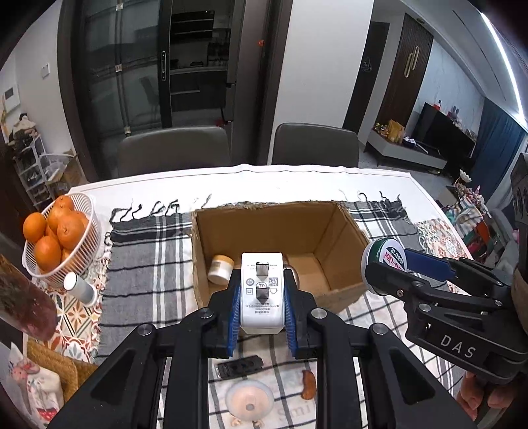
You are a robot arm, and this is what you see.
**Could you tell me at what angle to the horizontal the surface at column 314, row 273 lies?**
4 deg

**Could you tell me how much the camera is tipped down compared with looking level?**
45 deg

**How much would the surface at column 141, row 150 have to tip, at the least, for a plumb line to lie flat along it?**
22 deg

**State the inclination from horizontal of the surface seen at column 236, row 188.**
0 deg

